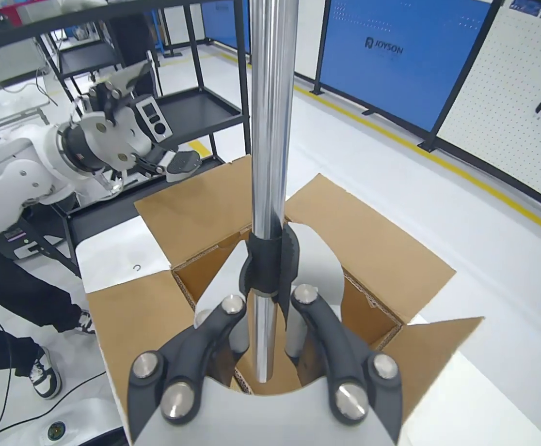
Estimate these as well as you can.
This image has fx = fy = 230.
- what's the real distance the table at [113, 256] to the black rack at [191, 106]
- Around 63.8 centimetres.
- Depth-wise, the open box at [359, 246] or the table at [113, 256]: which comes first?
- The open box.
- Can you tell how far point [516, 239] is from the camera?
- Around 135.9 centimetres.
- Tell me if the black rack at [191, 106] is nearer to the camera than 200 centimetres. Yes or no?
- Yes.
